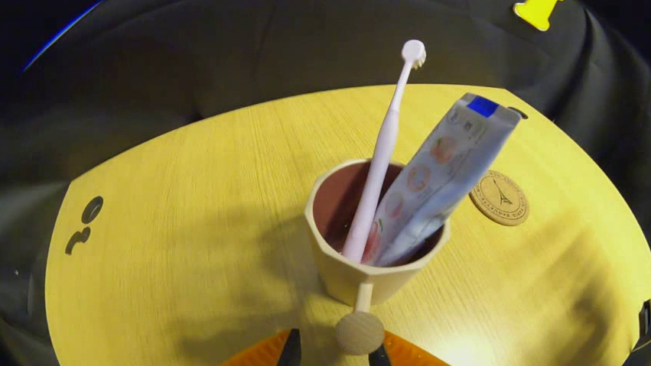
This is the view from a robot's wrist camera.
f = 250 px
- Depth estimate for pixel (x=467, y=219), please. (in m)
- Around 0.223 m.
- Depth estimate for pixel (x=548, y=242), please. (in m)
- Around 0.198 m.
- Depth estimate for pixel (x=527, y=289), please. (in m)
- Around 0.161 m.
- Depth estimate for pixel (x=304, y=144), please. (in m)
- Around 0.307 m.
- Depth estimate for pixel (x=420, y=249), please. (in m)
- Around 0.118 m.
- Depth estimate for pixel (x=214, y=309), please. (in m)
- Around 0.162 m.
